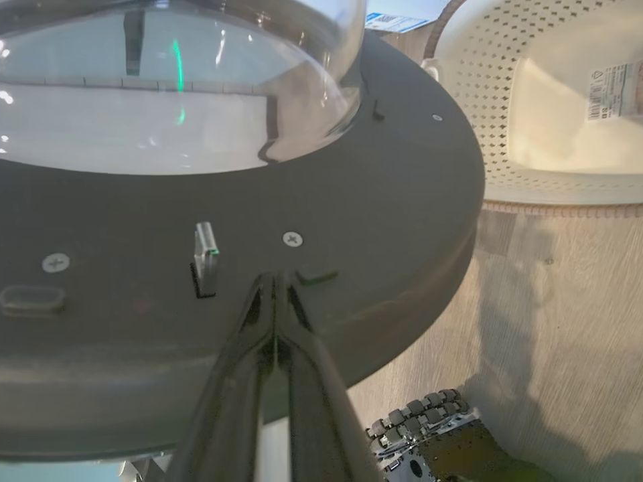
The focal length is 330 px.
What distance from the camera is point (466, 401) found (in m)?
0.590

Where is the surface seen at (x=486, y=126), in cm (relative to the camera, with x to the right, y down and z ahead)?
(20.9, -14.7, 45.0)

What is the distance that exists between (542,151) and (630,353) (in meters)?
0.261

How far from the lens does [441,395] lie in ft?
1.890

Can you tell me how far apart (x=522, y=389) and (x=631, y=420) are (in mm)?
128

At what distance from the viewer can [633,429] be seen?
0.401 meters

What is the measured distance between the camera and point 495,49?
40.9 centimetres

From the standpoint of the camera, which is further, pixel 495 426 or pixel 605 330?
pixel 495 426

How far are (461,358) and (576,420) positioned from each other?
0.179 meters

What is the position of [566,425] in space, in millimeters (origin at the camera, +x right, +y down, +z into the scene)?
(320, 242, 463)

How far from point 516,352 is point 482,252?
0.158 metres

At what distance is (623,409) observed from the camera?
1.349ft

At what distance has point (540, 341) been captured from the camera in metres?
0.498

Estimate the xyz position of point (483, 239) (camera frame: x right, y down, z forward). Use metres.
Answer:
(0.262, -0.002, 0.578)

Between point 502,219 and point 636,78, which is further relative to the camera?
point 502,219

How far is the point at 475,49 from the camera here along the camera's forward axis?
40.3 centimetres

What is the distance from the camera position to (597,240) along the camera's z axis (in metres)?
0.440

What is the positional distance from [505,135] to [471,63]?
107 mm

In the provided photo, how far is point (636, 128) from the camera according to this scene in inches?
15.47

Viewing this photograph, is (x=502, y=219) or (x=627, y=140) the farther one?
(x=502, y=219)

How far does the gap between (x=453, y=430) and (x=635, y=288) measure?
0.304 m
